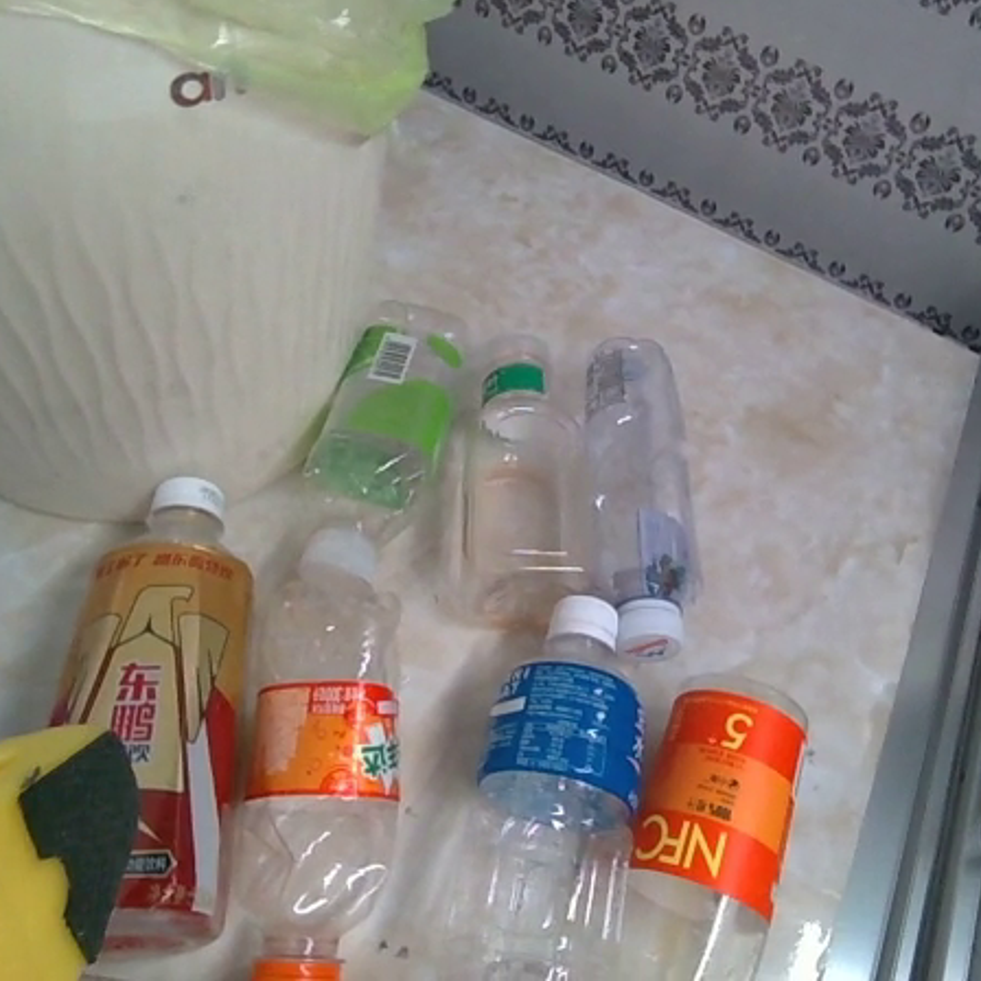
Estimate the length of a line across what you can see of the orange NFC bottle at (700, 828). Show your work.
Actual size ≈ 5.5 cm
Opposite edges: (639, 817), (785, 845)
Size in the image = sqrt((785 - 639)^2 + (845 - 817)^2) = 149 px
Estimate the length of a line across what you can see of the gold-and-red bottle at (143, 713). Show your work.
Actual size ≈ 6.0 cm
Opposite edges: (58, 707), (237, 721)
Size in the image = sqrt((237 - 58)^2 + (721 - 707)^2) = 180 px
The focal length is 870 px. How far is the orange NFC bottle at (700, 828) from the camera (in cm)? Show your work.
Distance from the camera = focal length * actual size / size in the image = 870 * 5.5 / 149 = 32.1 cm
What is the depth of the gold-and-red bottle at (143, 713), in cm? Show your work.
Distance from the camera = focal length * actual size / size in the image = 870 * 6.0 / 180 = 29.0 cm
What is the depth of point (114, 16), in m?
0.232
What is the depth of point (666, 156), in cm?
72.1
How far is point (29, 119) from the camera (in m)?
0.245
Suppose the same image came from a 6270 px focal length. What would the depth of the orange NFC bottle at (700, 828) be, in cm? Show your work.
Distance from the camera = focal length * actual size / size in the image = 6270 * 5.5 / 149 = 231.4 cm
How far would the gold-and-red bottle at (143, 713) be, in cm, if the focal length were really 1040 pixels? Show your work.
Distance from the camera = focal length * actual size / size in the image = 1040 * 6.0 / 180 = 34.7 cm
